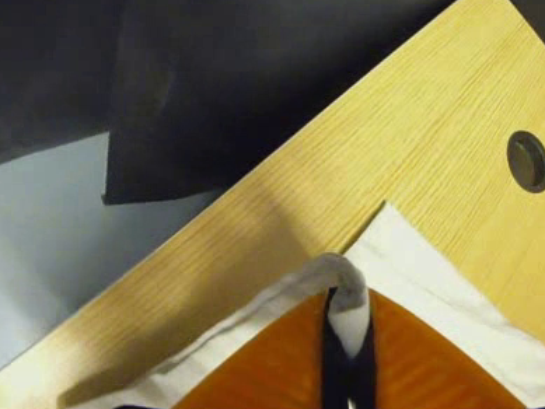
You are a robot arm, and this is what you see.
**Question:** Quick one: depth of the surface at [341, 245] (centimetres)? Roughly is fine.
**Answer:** 26 cm.

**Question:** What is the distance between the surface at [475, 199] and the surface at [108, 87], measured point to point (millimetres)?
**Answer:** 573 mm.

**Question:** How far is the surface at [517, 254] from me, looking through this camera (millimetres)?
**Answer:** 309 mm.

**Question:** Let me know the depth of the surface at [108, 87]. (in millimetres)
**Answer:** 653 mm.

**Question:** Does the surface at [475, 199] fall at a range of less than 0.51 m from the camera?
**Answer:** Yes.

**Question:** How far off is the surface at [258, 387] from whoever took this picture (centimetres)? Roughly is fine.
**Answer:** 10 cm.

